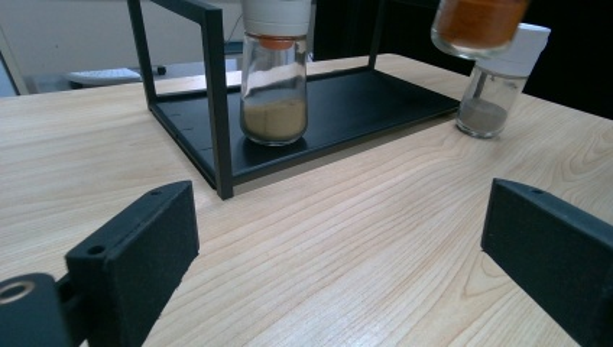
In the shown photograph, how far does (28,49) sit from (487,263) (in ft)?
5.264

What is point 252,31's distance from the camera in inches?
10.44

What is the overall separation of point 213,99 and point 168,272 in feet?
0.520

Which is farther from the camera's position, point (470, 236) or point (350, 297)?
point (470, 236)

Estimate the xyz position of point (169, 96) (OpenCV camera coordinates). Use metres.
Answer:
(-0.178, -0.101, 0.407)

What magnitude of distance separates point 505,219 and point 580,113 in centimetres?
65.4

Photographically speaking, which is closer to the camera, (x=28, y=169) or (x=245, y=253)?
(x=245, y=253)

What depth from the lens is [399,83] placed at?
56.3cm

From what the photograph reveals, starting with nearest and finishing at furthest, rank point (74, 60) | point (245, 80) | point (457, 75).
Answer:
point (245, 80), point (457, 75), point (74, 60)

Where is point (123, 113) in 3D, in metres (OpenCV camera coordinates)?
(-0.229, -0.076, 0.392)

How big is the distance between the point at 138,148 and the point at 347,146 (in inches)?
8.93

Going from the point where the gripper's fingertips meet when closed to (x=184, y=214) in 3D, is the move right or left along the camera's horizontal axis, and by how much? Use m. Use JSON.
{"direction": "left", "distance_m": 0.043}

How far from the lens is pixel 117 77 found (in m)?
1.794

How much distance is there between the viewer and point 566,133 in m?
0.473

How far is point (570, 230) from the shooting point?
0.070 metres

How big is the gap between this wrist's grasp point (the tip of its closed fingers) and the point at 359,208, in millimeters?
165

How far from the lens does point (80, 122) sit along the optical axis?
0.362m

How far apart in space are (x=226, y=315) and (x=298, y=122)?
0.199 meters

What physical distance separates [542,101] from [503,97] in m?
0.303

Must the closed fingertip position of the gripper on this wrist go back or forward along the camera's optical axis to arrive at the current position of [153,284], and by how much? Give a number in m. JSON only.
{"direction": "back", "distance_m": 0.043}

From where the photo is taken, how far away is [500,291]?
211 millimetres

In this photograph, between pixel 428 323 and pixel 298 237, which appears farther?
pixel 298 237

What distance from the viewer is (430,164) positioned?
0.353 metres

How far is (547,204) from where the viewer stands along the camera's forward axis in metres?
0.078

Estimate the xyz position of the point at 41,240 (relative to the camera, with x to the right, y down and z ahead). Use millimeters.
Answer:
(-181, 46, 213)

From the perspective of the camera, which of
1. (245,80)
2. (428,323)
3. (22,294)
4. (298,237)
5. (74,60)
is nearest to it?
(22,294)

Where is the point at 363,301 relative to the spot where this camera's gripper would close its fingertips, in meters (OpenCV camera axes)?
(0.026, 0.072, 0.082)
